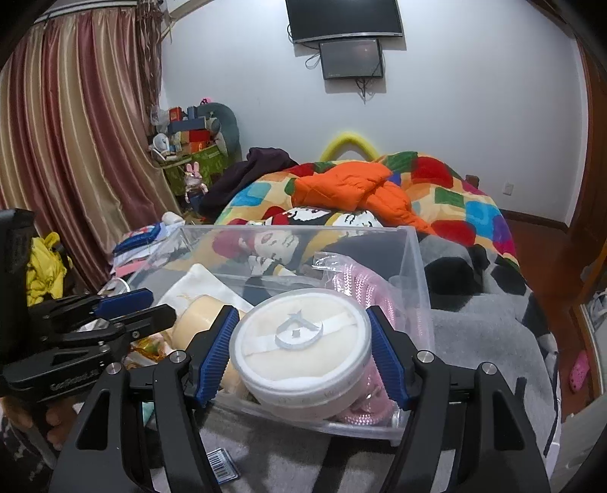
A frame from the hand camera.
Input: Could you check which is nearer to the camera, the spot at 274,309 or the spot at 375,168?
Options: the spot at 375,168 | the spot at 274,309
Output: the spot at 274,309
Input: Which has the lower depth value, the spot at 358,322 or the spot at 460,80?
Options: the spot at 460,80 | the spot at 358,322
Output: the spot at 358,322
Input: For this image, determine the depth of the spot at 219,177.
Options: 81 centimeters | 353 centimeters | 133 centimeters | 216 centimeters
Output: 133 centimeters
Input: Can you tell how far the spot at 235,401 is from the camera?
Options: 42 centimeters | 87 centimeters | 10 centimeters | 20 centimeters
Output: 10 centimeters
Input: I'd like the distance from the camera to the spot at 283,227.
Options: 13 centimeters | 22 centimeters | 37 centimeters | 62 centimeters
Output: 22 centimeters
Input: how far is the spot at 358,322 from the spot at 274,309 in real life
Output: 4 centimeters.
